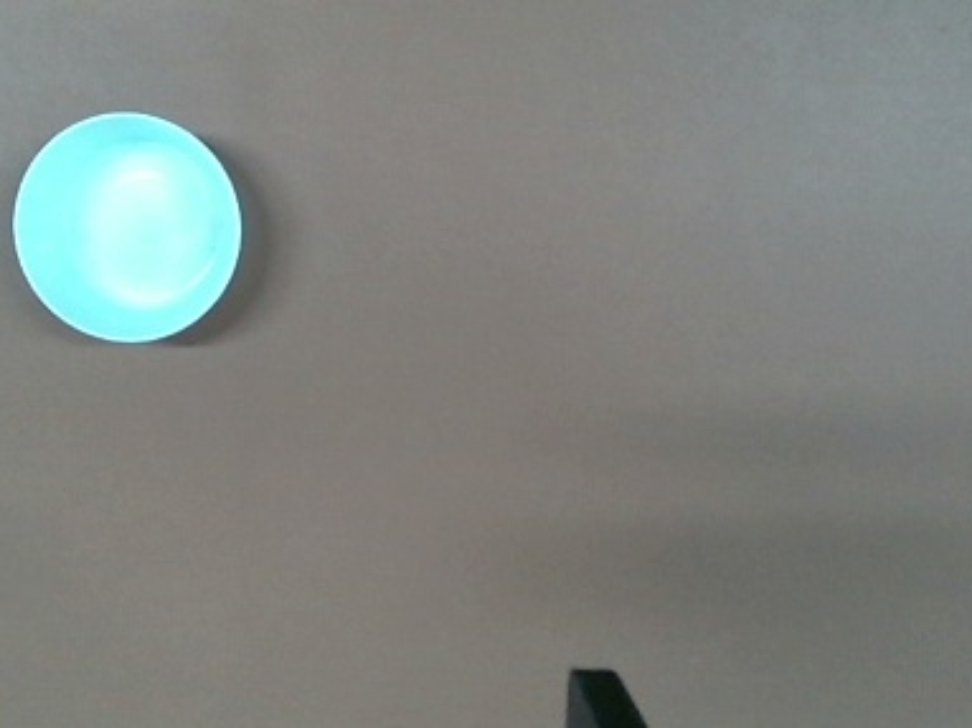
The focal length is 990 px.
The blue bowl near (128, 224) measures 120 mm across.
